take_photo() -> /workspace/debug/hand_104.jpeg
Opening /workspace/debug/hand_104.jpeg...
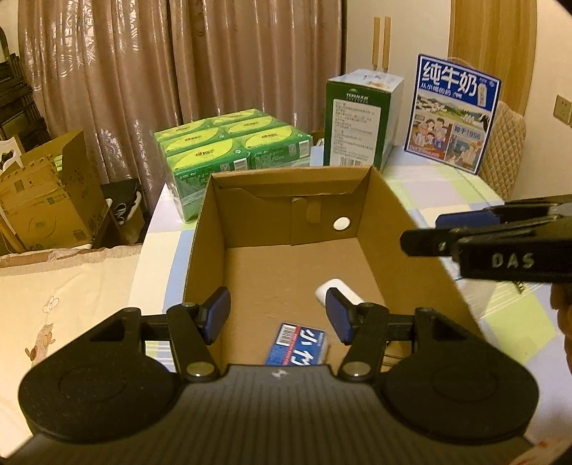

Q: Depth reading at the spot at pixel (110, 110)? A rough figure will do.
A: 1168 millimetres
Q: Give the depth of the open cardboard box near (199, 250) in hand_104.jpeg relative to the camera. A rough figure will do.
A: 240 millimetres
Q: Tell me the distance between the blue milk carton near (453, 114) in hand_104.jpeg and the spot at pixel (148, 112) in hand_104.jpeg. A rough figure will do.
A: 1415 millimetres
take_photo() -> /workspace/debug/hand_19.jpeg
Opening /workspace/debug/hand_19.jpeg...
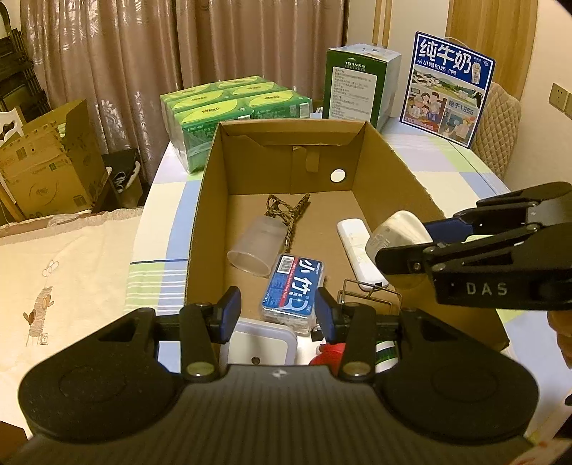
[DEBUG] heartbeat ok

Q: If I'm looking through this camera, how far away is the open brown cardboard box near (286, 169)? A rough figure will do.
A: 392 millimetres
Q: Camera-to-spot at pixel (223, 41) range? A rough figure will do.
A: 1121 millimetres
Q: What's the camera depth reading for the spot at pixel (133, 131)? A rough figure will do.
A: 1395 millimetres
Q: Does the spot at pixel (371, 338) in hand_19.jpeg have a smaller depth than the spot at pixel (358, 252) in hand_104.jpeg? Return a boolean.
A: true
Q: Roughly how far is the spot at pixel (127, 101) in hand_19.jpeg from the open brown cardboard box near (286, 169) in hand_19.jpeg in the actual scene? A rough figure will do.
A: 1411 millimetres
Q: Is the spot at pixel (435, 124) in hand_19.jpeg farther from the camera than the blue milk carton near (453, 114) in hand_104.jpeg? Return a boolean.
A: true
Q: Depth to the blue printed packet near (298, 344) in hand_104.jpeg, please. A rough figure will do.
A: 245 millimetres
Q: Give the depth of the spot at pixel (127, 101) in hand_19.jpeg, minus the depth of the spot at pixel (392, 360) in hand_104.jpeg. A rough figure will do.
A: 1009 millimetres
